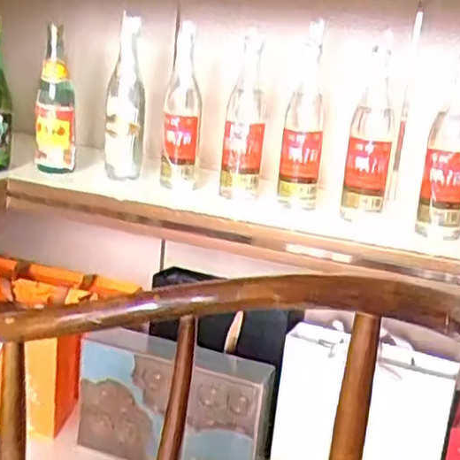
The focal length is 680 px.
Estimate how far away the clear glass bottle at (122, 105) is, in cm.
118.4
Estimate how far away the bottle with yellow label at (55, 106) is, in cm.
120.9
